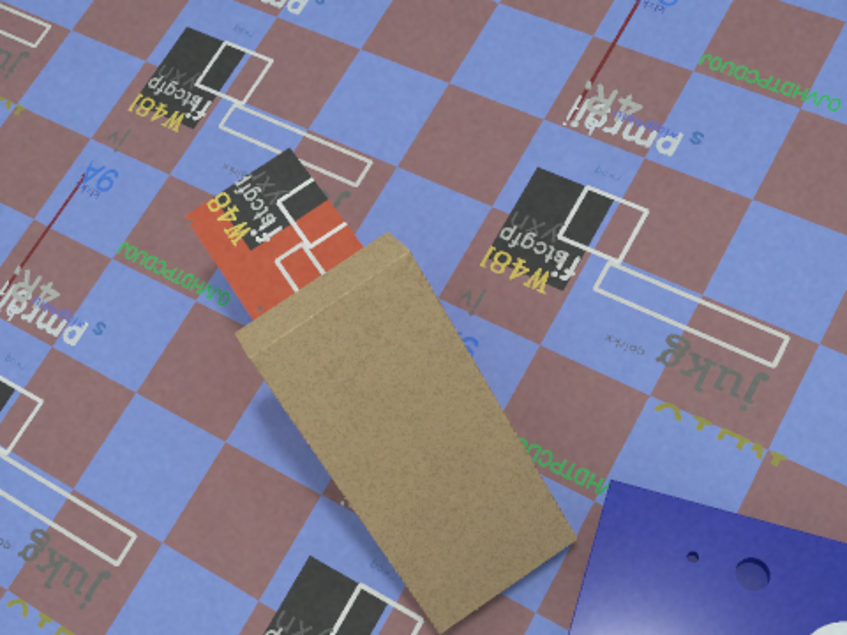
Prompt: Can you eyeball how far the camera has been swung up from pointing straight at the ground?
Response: 25°.

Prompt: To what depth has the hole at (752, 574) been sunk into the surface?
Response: 1.0 cm.

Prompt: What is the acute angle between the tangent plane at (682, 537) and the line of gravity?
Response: 90°.

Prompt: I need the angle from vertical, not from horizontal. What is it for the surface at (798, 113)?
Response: 90°.

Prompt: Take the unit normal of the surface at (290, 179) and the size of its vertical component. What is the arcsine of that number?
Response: 90°.

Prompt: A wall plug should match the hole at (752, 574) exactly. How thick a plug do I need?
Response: 1.3 cm.

